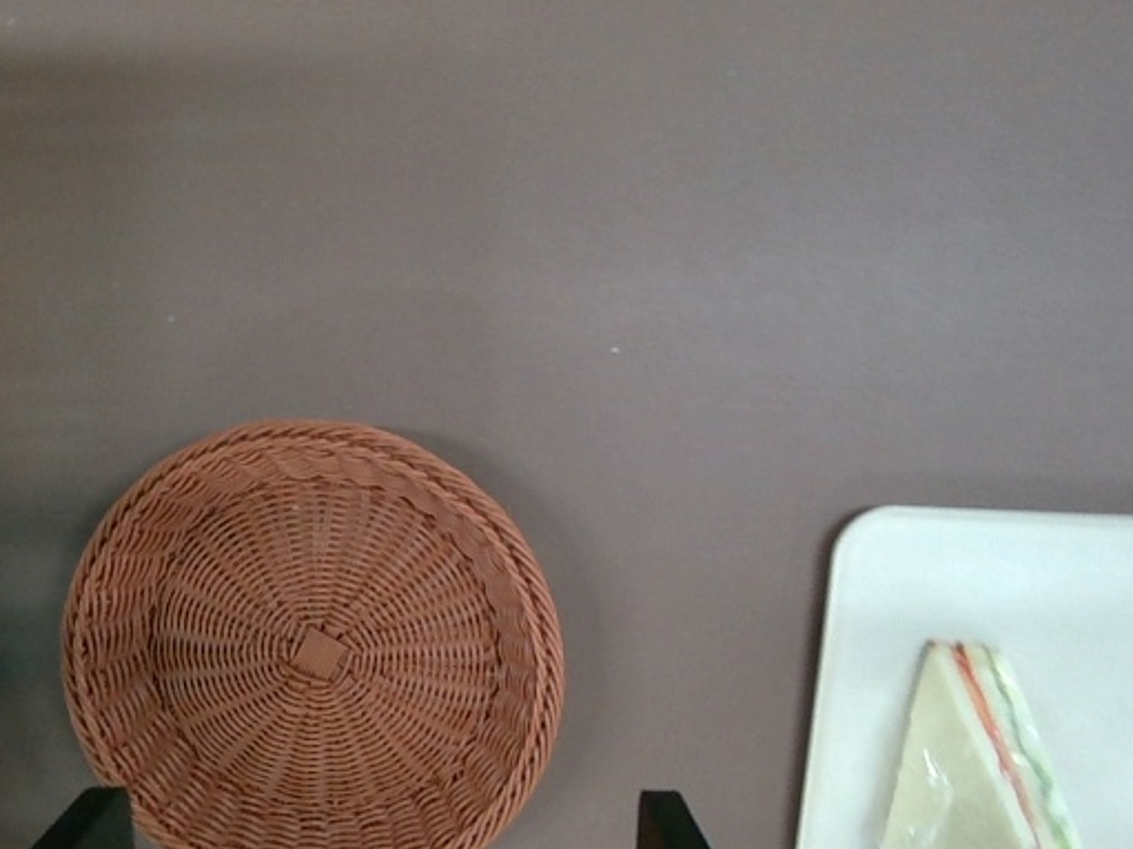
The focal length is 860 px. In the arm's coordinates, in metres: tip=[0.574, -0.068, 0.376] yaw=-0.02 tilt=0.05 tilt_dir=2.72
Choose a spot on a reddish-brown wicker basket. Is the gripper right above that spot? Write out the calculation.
Reddish-brown wicker basket: pixel (313, 659)
Where the gripper would land: (460, 533)
Error right in the image ≈ -0.093 m
Error up in the image ≈ -0.084 m
Image right, in the arm's axes = (cos(yaw), sin(yaw)) = (cos(-0.02), sin(-0.02)) = (1.000, -0.020)
Image up, in the arm's axes = (-sin(yaw), cos(yaw)) = (0.020, 1.000)
Move = error right × image right + error up × image up = -0.093 × (1.000, -0.020) + (-0.084) × (0.020, 1.000) = (-0.095, -0.082) m
Goal = tip + move = (0.574, -0.068) + (-0.095, -0.082) = (0.479, -0.150) m
Distance to move = √((-0.095)² + (-0.082)²) = 0.125 m
Lined up (within 0.02 m)? 0.125 ≥ 0.02, so no
